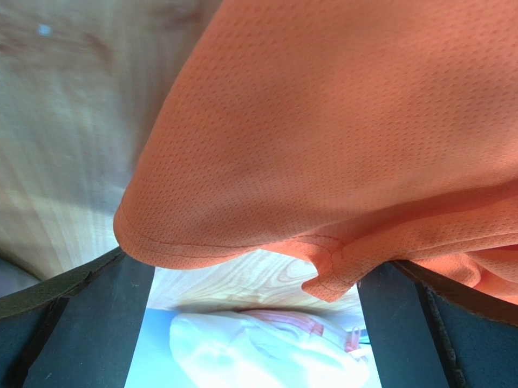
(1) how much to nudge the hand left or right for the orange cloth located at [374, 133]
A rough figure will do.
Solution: Right: 30 mm
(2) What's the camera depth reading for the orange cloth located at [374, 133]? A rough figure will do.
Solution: 85 mm
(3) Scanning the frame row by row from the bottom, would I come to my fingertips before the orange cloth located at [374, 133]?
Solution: Yes
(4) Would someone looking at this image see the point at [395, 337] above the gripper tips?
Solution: No
